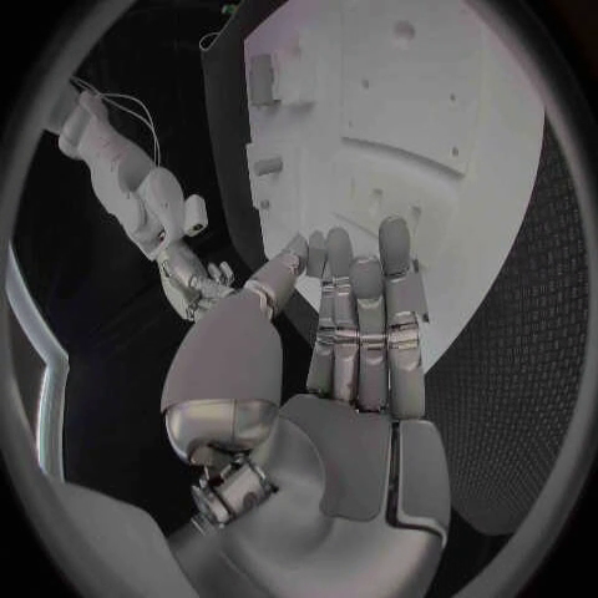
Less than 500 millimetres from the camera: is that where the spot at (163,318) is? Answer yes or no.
no

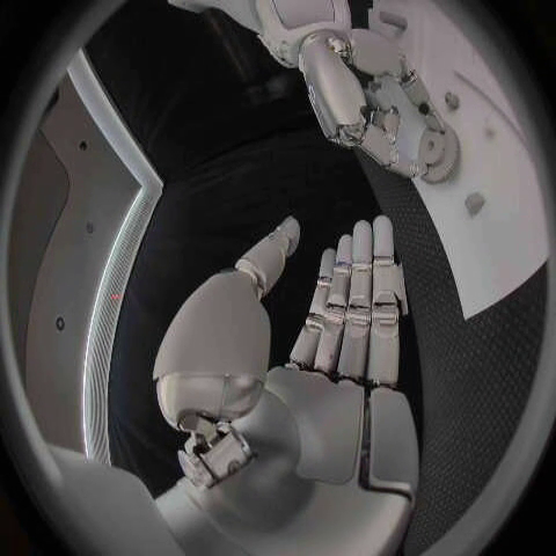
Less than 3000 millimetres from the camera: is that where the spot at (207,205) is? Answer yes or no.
yes

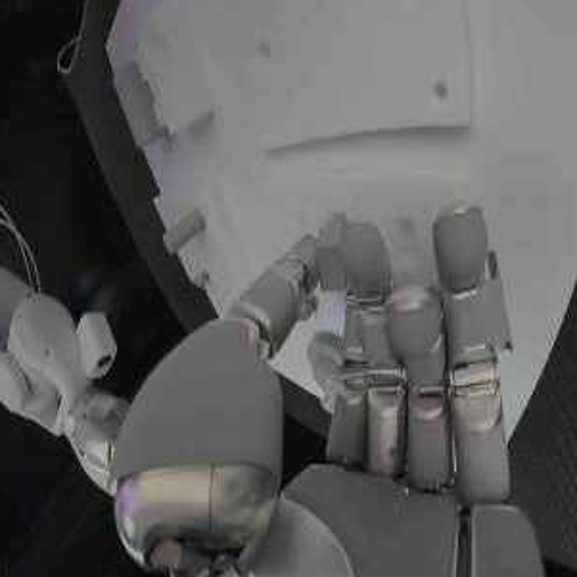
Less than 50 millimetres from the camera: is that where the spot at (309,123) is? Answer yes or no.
no

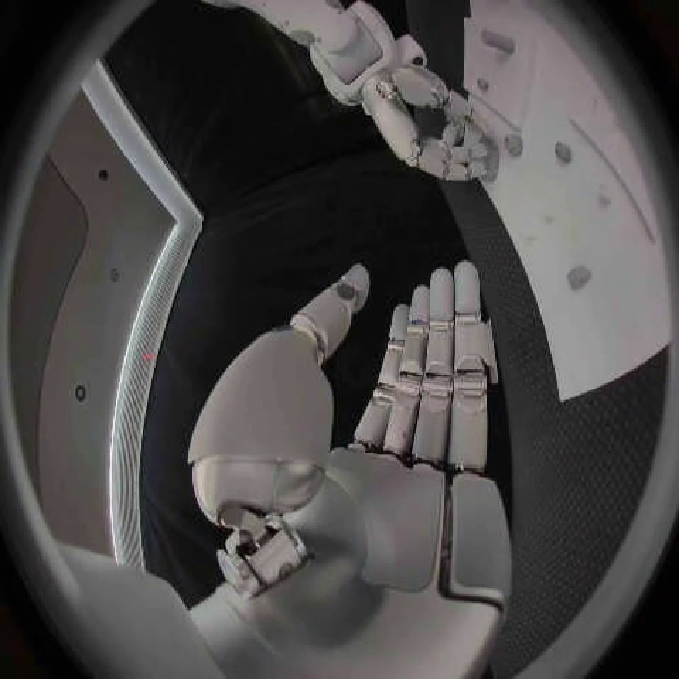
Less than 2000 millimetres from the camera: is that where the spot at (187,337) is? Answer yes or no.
yes

